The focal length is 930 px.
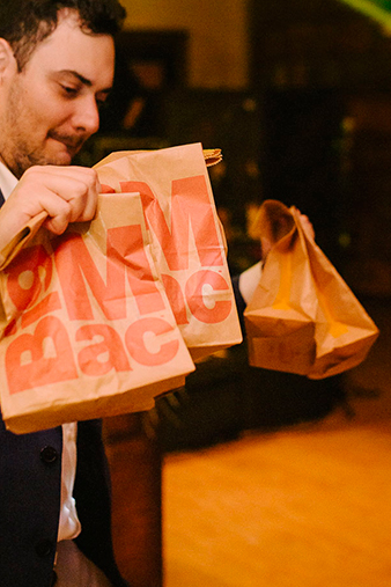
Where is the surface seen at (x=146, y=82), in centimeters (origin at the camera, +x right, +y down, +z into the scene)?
(-40, -174, 755)

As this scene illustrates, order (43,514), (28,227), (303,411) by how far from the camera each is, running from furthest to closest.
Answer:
1. (303,411)
2. (43,514)
3. (28,227)

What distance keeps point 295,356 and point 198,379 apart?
9.56ft

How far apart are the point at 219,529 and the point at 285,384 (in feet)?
4.35

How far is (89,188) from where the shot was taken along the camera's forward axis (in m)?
1.03

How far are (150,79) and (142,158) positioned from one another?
6.66 meters

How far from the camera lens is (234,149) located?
16.4 ft

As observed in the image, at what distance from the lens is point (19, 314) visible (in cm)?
102

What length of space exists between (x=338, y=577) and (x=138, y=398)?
2384 mm

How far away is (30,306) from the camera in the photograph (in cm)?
103

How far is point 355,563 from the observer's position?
3316 mm

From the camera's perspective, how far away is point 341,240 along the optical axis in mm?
5204

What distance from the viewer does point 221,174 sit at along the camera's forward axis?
4.96 metres

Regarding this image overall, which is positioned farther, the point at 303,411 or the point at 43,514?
the point at 303,411

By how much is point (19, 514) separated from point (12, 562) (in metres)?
0.06

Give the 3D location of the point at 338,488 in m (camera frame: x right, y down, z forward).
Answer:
(0.59, 0.80, 4.00)

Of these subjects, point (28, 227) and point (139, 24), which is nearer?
point (28, 227)

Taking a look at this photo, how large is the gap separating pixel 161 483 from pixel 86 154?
3307mm

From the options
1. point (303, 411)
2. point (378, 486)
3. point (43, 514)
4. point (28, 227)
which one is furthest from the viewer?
point (303, 411)

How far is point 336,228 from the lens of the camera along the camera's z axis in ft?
17.2

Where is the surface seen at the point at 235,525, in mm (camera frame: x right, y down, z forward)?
(146, 857, 3585)

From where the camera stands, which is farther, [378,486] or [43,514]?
[378,486]

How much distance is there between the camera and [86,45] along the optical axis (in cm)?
128
